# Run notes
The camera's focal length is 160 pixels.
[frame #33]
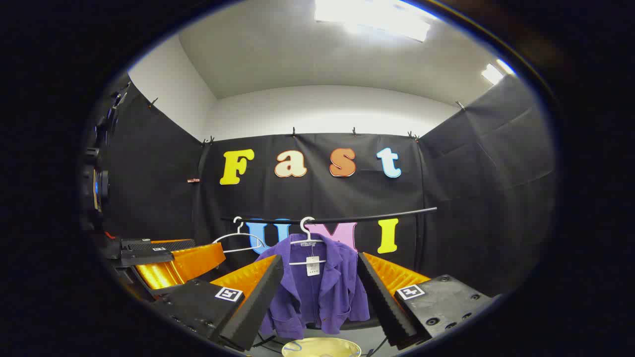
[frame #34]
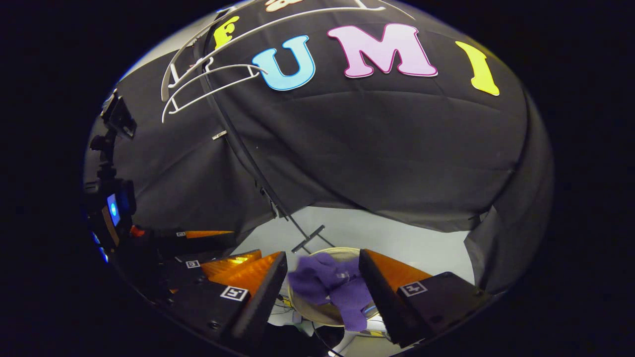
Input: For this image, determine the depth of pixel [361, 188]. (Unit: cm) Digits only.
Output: 83.2
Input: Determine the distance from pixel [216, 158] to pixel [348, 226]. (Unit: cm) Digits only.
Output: 101.7
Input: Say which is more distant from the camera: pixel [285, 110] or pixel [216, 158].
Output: pixel [216, 158]
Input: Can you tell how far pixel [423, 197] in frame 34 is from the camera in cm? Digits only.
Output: 69.9
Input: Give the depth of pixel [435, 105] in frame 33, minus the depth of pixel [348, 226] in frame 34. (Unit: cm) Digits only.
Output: 119.1
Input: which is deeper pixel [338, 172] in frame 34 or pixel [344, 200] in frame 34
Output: pixel [344, 200] in frame 34
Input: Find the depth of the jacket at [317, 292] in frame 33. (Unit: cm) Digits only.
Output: 44.5
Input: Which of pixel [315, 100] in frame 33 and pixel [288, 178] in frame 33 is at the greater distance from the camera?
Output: pixel [315, 100] in frame 33
